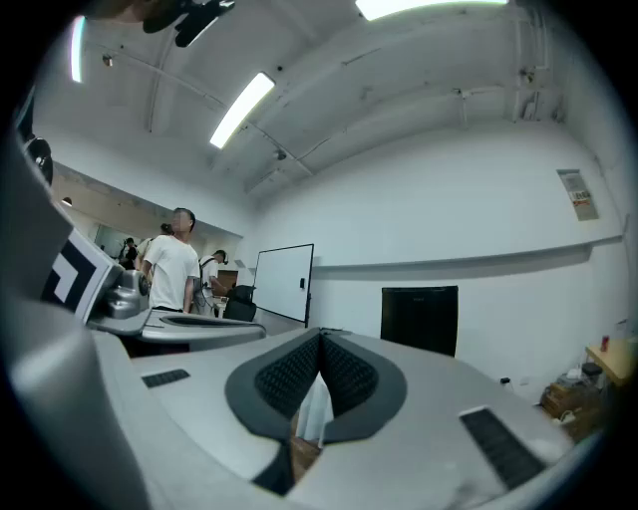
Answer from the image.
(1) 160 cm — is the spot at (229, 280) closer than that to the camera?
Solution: no
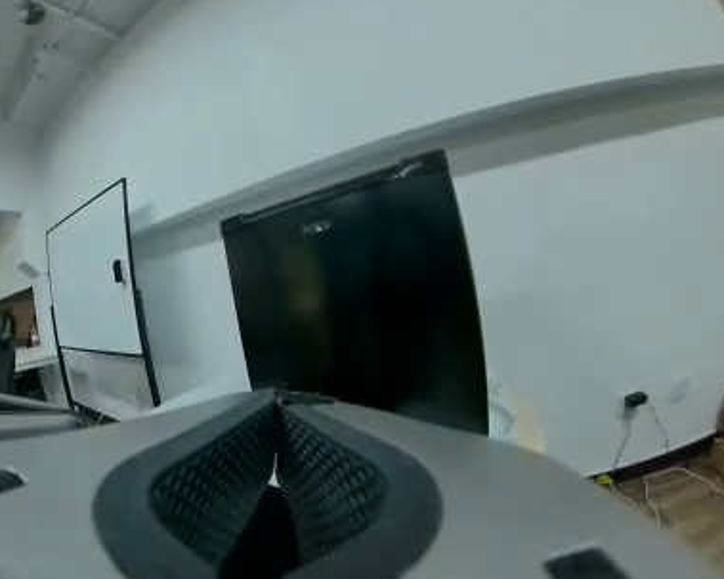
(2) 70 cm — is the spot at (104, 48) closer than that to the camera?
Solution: no
